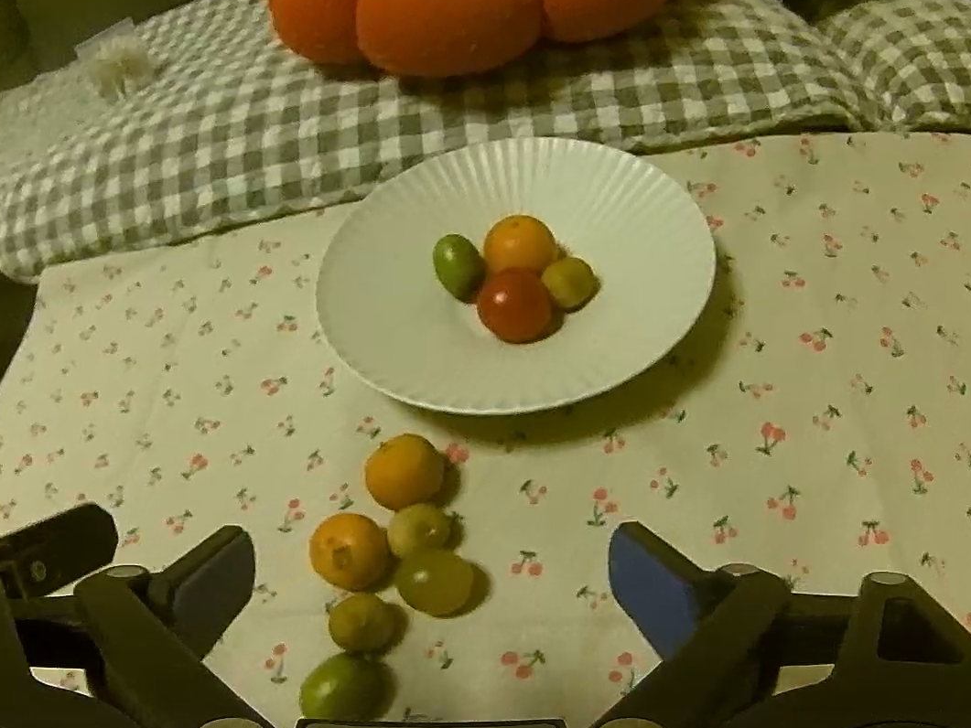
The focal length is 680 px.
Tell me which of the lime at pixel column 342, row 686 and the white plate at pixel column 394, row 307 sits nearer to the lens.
The nearer one is the lime.
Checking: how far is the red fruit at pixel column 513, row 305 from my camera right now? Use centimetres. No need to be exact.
About 35 cm from the camera.
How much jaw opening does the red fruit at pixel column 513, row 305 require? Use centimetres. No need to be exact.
Best guess: 4 cm.
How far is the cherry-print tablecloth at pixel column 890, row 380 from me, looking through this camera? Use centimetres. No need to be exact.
29 cm, roughly.
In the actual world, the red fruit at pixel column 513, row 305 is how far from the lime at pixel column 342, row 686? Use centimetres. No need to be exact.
Somewhere around 20 cm.
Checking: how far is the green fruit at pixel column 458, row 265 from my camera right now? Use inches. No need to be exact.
It's about 15 in away.
